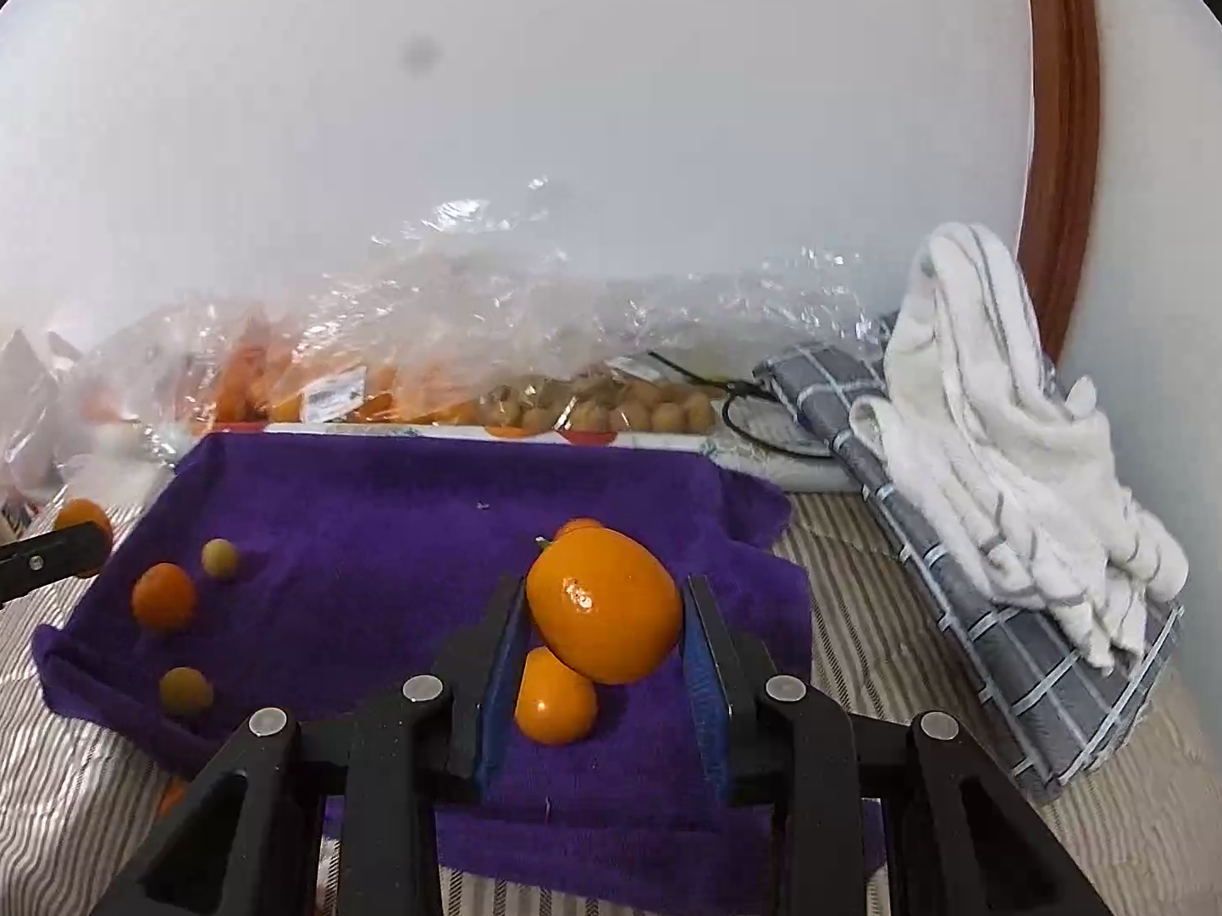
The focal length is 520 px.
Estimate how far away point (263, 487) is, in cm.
28.2
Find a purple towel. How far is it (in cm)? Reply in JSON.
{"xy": [374, 547], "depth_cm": 25.9}
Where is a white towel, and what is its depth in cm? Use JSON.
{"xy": [1009, 466], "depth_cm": 19.9}
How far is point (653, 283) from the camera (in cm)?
30.9
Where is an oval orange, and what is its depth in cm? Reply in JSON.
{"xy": [605, 604], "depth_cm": 10.1}
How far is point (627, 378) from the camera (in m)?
0.35
